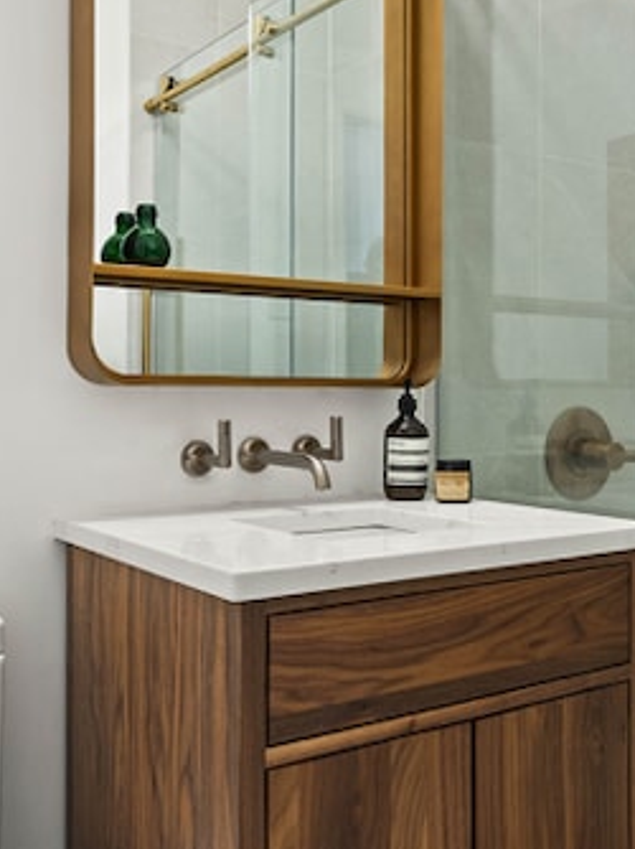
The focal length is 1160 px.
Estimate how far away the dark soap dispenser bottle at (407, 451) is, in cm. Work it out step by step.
Opposite edges: (407, 387), (407, 501)
True size ≈ 18.7 cm
Size in pixels = 501 − 387 = 114 px
Depth = focal length × true size / size in pixels = 1160 × 18.7 / 114 = 190.3 cm
